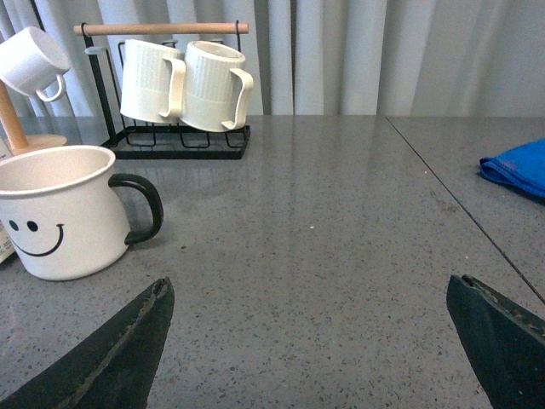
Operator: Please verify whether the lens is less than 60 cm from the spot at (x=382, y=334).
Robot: yes
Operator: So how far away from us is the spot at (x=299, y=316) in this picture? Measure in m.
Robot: 0.247
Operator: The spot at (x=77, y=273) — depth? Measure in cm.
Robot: 27.5
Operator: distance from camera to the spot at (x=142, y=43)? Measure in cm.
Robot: 42.1
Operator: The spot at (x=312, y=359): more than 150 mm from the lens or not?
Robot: yes
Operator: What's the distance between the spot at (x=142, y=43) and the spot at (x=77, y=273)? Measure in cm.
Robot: 29.7
